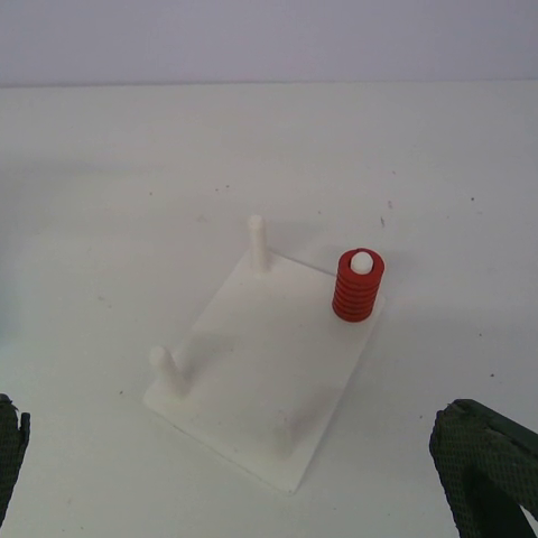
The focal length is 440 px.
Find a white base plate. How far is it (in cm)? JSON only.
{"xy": [268, 358], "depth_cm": 32.6}
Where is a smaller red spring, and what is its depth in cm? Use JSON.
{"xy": [355, 290], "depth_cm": 30.1}
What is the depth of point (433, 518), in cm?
25.6
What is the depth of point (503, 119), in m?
0.459
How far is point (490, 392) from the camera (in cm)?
29.5
